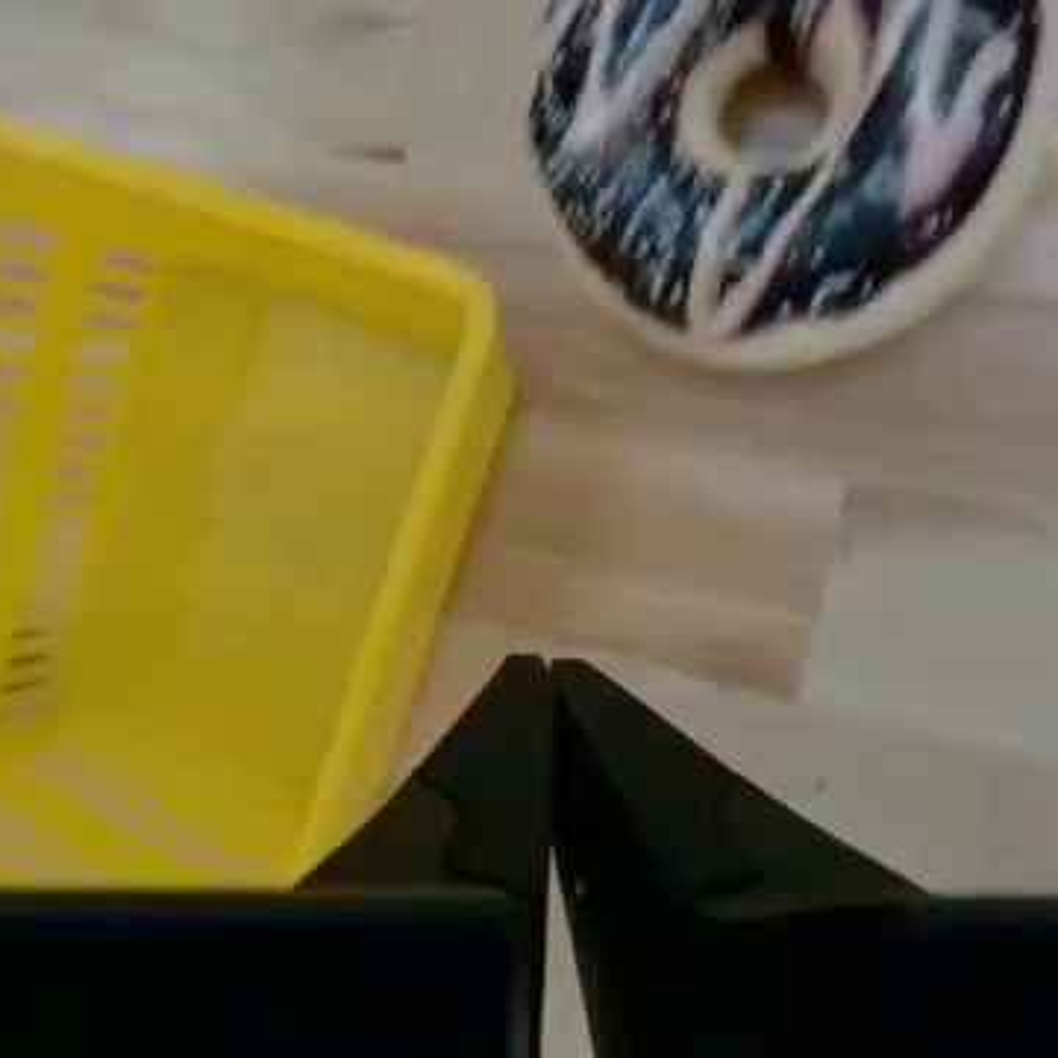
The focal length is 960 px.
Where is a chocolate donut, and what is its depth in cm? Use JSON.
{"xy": [768, 260], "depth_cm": 15.0}
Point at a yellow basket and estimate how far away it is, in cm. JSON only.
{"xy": [201, 398], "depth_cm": 22.3}
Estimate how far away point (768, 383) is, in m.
0.179
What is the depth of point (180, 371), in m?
0.224
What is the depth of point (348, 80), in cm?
20.3
